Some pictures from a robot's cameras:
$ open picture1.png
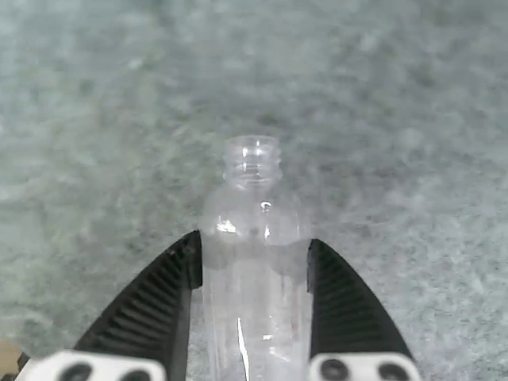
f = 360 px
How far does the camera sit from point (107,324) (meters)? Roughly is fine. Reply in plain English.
Along the camera's viewing axis, point (107,324) is 0.09 metres out.

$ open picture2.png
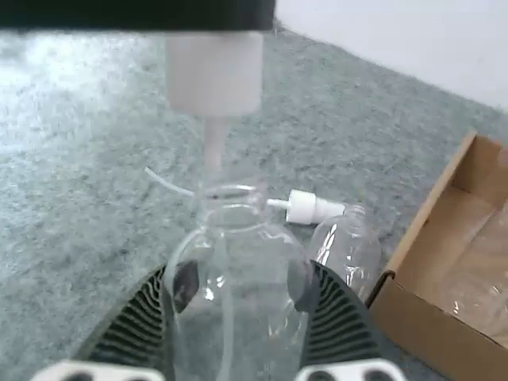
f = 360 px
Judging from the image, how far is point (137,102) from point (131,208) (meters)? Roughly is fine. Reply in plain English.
Going straight from point (137,102) to point (131,208) covers 0.14 metres.

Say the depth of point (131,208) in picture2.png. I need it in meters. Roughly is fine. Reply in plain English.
Looking through the camera, point (131,208) in picture2.png is about 0.25 metres away.

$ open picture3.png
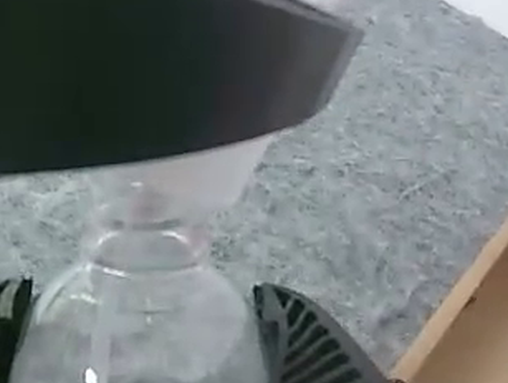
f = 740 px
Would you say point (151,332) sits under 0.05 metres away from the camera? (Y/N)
N

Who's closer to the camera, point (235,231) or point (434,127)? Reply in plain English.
Depth-wise, of point (235,231) and point (434,127), the nearer is point (235,231).

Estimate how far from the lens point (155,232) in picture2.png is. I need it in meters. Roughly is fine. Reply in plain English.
The depth at point (155,232) in picture2.png is 0.24 metres.

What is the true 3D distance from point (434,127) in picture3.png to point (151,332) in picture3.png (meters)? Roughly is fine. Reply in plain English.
Point (434,127) in picture3.png and point (151,332) in picture3.png are 0.30 metres apart.

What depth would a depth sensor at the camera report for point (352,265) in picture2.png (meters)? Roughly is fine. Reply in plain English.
Seen from the camera, point (352,265) in picture2.png lies at a depth of 0.23 metres.

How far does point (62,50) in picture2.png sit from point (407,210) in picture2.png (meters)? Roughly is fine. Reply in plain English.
The Euclidean distance from point (407,210) in picture2.png to point (62,50) in picture2.png measures 0.42 metres.

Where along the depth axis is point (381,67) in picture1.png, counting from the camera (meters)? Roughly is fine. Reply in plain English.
The camera's distance to point (381,67) in picture1.png comes out to 0.13 metres.

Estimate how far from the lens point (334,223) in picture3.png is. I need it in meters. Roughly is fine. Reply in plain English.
The camera is separated from point (334,223) in picture3.png by 0.31 metres.

